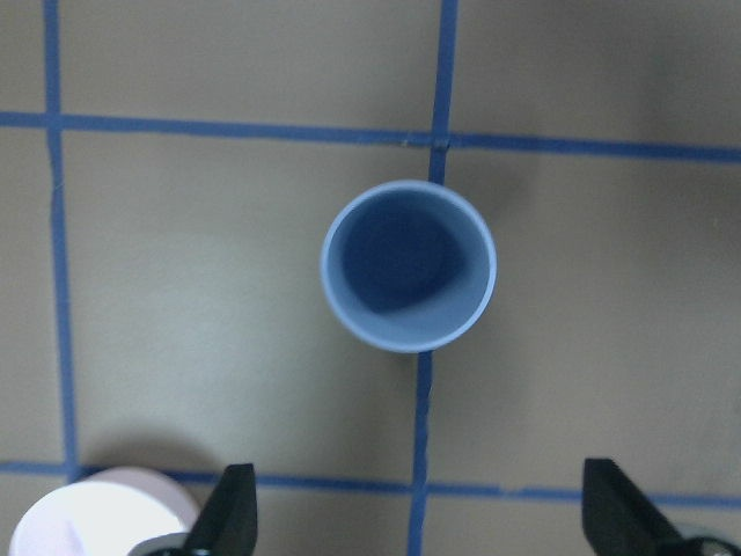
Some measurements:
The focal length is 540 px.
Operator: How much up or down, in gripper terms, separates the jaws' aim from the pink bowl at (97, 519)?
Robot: 13.1cm down.
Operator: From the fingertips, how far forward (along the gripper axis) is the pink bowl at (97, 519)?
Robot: Approx. 19.5cm.
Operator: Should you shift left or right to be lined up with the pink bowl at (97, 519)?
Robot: Left.
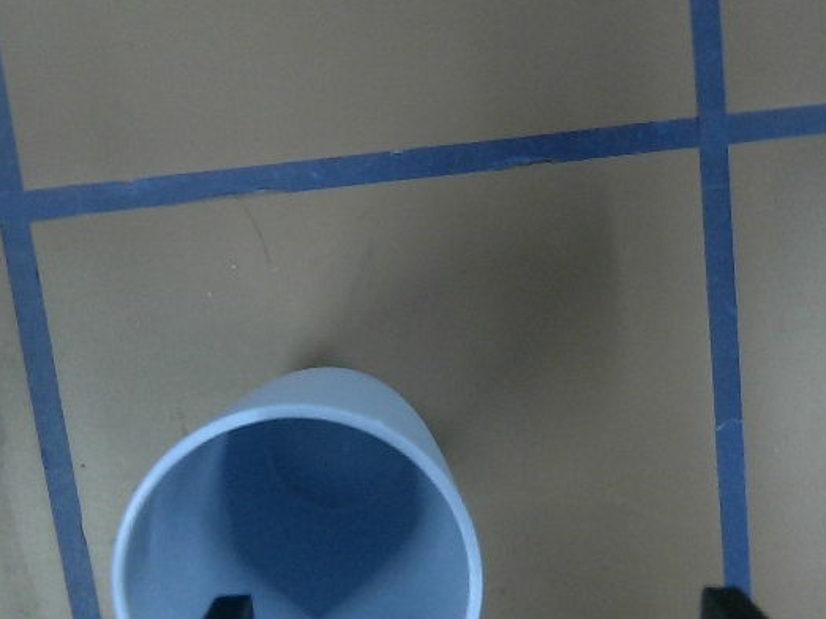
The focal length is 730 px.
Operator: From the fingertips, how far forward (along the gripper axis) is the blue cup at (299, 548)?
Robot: Approx. 7.6cm.
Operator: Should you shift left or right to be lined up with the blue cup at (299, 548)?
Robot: Left.
